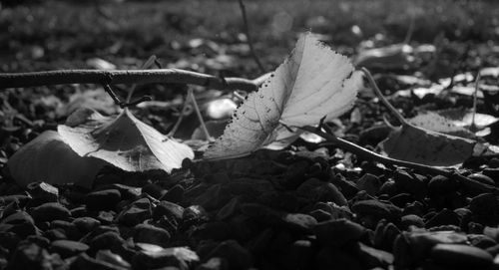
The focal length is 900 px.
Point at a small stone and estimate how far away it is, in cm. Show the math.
Position in the image: (338, 232)
Endpoints: (315, 233), (365, 231)
Span in pixels = √((365 − 315)² + (233 − 231)²) = 50 px
True span ≈ 1.7 cm
Depth = focal length × true span ÷ span in pixels = 900 × 1.7 ÷ 50 = 30.6 cm
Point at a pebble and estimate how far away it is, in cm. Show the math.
Position in the image: (461, 256)
Endpoints: (431, 252), (492, 261)
Span in pixels = √((492 − 431)² + (261 − 252)²) = 62 px
True span ≈ 2.0 cm
Depth = focal length × true span ÷ span in pixels = 900 × 2.0 ÷ 62 = 29.0 cm
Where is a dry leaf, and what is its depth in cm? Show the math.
Position in the image: (290, 100)
Endpoints: (207, 157), (346, 60)
Span in pixels = √((346 − 207)² + (157 − 60)²) = 169 px
True span ≈ 6.5 cm
Depth = focal length × true span ÷ span in pixels = 900 × 6.5 ÷ 169 = 34.6 cm
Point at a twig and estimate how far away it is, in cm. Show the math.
Position in the image: (374, 155)
Endpoints: (300, 128), (448, 175)
Span in pixels = √((448 − 300)² + (175 − 128)²) = 155 px
True span ≈ 6.5 cm
Depth = focal length × true span ÷ span in pixels = 900 × 6.5 ÷ 155 = 37.7 cm
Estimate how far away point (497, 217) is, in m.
0.335
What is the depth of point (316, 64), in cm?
33.7
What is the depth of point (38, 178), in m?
0.382
